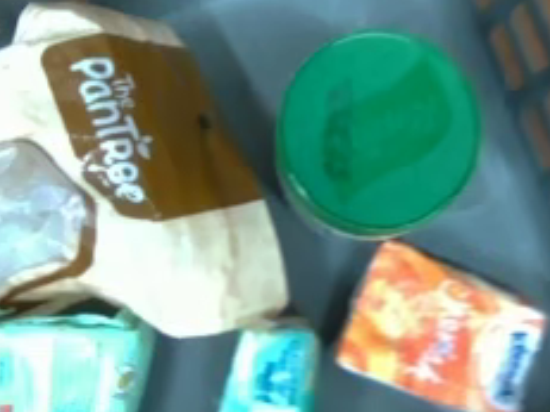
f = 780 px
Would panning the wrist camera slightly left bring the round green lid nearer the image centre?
no
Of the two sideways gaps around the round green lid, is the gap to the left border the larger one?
yes
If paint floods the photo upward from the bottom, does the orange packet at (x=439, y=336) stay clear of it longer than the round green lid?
no
